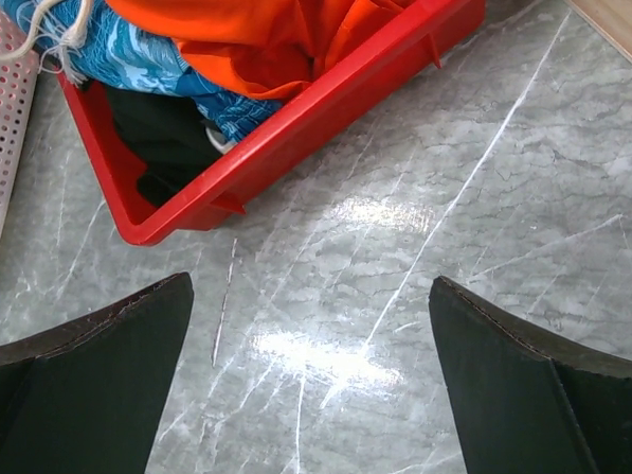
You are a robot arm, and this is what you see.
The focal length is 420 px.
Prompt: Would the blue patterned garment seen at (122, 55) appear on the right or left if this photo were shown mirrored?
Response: right

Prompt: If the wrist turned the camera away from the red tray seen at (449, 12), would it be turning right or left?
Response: left

